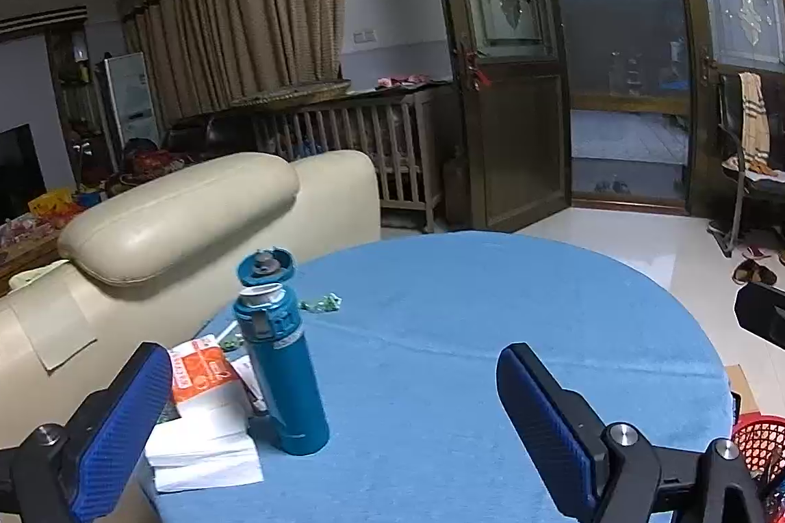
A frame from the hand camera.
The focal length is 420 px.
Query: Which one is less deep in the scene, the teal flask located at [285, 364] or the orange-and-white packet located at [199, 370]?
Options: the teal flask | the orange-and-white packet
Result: the teal flask
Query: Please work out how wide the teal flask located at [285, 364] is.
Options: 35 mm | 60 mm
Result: 60 mm
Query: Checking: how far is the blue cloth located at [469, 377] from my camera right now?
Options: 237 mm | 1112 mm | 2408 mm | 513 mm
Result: 513 mm
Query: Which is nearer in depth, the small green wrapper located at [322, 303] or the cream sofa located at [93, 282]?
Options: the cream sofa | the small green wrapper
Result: the cream sofa
